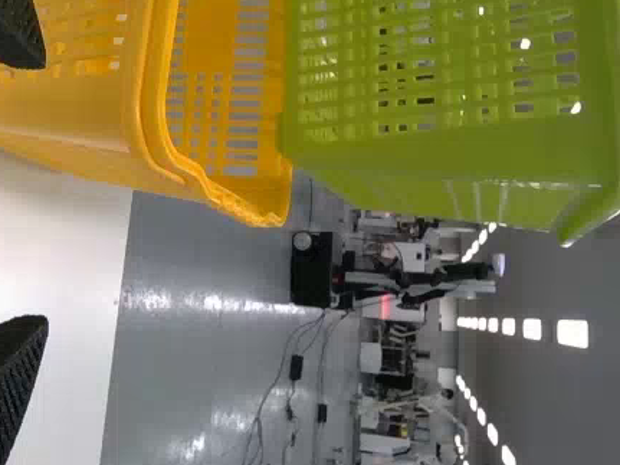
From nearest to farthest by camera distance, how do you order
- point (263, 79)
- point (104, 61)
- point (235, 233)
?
point (104, 61), point (263, 79), point (235, 233)

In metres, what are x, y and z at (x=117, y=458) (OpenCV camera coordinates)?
(-0.686, 0.803, 2.016)

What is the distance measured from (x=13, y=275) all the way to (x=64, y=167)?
3.59 inches

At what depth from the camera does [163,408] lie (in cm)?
235.9

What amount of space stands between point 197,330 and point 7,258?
2351mm

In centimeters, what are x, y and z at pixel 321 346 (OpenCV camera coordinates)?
(10.5, 118.0, 605.6)

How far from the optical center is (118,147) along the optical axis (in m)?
0.256

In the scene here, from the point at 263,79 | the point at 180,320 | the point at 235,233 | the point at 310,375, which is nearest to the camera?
the point at 263,79

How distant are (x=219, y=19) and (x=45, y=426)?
388 mm

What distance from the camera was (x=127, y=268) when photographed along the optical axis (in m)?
2.006

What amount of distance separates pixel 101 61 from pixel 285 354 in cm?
434.1

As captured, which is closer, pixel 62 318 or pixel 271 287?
pixel 62 318

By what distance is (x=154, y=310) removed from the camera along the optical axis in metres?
2.248

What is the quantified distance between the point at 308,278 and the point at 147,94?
4.275 m

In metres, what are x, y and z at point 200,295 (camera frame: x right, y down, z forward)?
(-0.527, 0.302, 2.715)

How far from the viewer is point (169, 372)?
2405mm

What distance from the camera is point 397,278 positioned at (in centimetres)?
449.0

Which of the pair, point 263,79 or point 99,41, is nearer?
point 99,41

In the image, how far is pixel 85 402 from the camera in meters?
0.539

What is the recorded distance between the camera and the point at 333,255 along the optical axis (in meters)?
4.502

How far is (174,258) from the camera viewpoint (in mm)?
2410

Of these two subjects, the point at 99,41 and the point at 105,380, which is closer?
the point at 99,41

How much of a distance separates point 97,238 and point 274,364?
3767 millimetres
